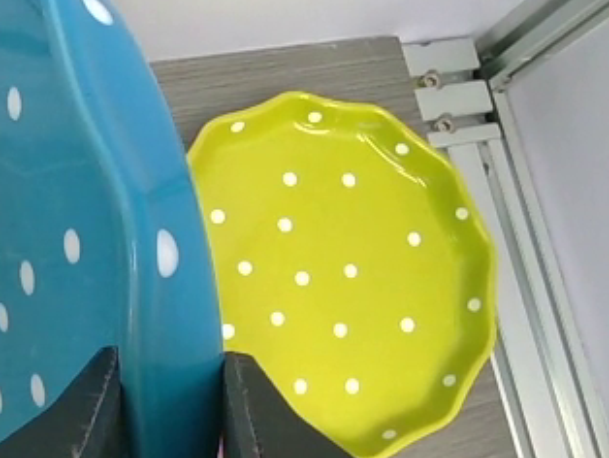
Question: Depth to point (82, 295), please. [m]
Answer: 0.185

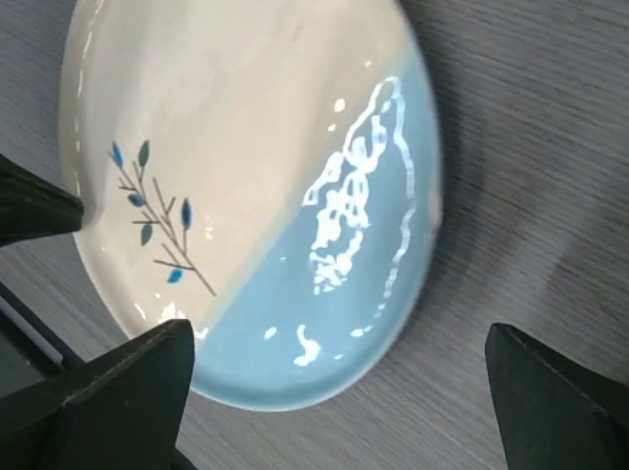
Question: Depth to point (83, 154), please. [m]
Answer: 0.292

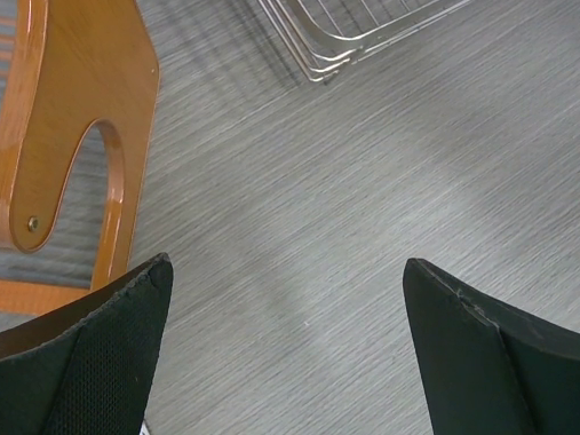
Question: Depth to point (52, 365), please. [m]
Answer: 0.075

